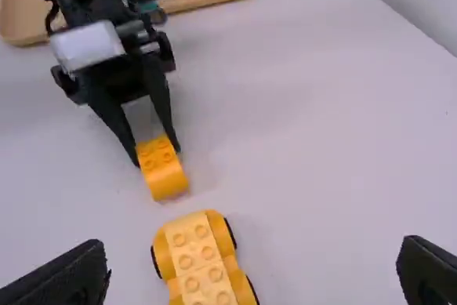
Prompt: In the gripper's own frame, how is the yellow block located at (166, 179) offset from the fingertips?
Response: It's 7.4 cm left, 7.0 cm down and 15.1 cm forward in the gripper's frame.

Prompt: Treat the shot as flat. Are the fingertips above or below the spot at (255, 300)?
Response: The fingertips appear above the spot at (255, 300) in the shot.

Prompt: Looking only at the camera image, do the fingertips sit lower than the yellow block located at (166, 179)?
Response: Yes.

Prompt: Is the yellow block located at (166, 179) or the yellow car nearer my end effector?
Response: The yellow car is nearer.

